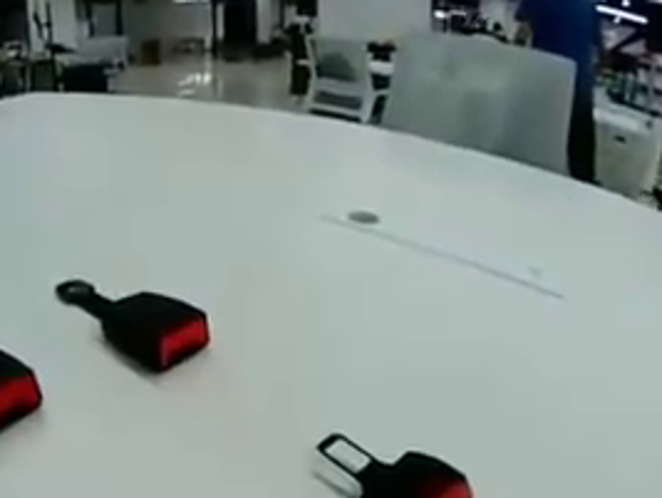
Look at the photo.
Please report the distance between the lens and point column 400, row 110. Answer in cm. 126.5 cm
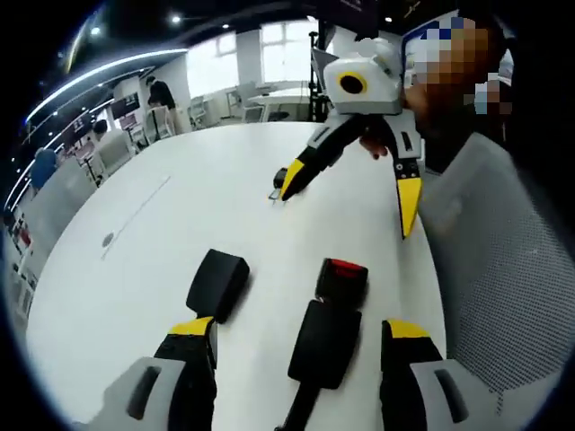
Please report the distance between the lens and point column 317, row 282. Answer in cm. 18.8 cm
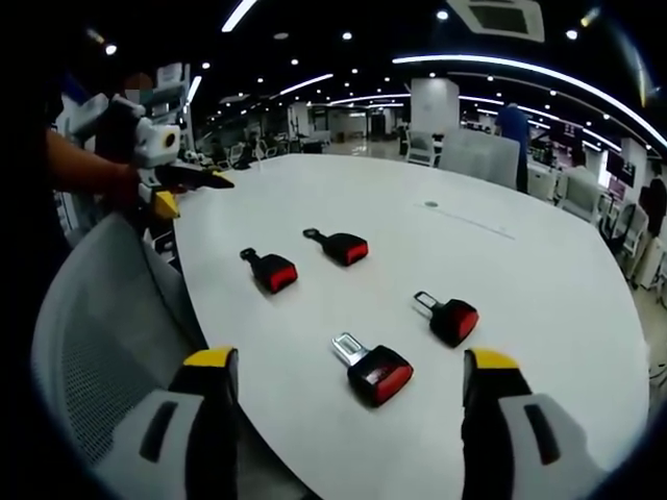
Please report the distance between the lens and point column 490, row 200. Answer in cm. 62.3 cm
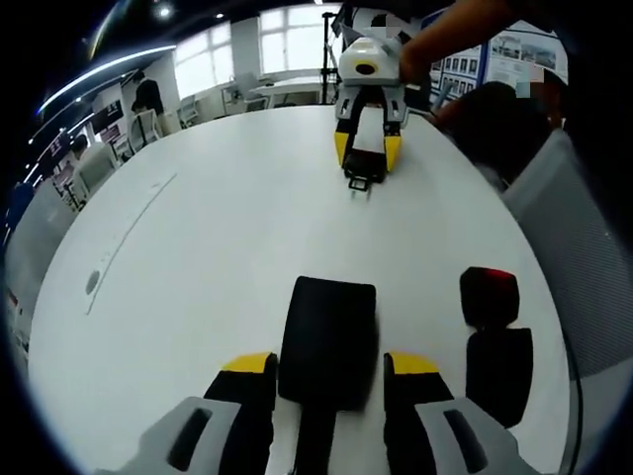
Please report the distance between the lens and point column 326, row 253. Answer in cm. 17.8 cm
